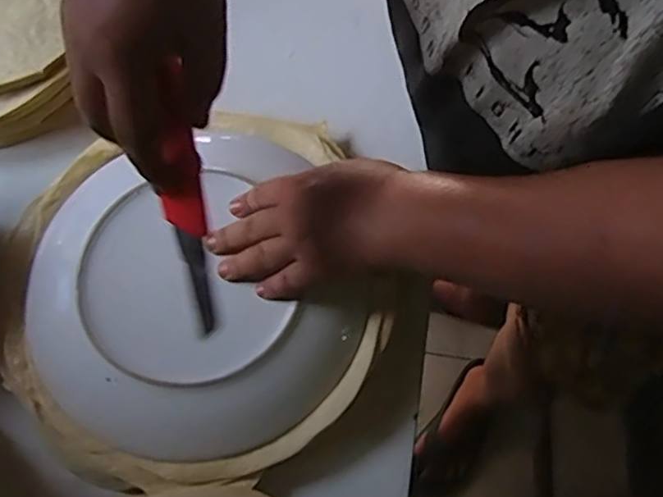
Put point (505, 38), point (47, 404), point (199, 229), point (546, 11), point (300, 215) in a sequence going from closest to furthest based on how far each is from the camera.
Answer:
point (546, 11) < point (505, 38) < point (199, 229) < point (300, 215) < point (47, 404)

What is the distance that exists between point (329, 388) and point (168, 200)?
196mm

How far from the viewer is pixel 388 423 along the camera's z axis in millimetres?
509

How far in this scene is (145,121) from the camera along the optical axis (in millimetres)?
358

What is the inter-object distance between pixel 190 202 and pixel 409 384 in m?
0.236

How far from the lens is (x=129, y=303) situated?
0.496 m

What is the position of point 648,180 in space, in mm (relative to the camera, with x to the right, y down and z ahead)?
(137, -29, 271)

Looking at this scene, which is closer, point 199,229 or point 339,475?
point 199,229

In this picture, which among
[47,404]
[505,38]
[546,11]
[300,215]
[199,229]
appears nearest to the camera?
[546,11]

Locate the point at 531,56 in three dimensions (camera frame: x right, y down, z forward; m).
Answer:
(0.100, -0.095, 0.317)

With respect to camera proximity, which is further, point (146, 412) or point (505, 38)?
point (146, 412)

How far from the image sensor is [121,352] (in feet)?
1.594

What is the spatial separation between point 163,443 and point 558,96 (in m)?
0.359

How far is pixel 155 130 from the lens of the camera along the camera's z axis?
0.365 m

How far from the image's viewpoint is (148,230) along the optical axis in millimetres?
508

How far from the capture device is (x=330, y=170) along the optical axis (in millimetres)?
448

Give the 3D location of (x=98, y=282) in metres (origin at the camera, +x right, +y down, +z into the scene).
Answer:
(-0.173, 0.025, 0.498)

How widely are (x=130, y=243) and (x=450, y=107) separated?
0.259 meters

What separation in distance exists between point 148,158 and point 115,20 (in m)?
0.075

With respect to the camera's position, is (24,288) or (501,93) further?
(24,288)

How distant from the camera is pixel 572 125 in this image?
32.2cm

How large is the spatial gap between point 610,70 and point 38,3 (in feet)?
1.622

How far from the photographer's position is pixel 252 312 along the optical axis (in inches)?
19.29
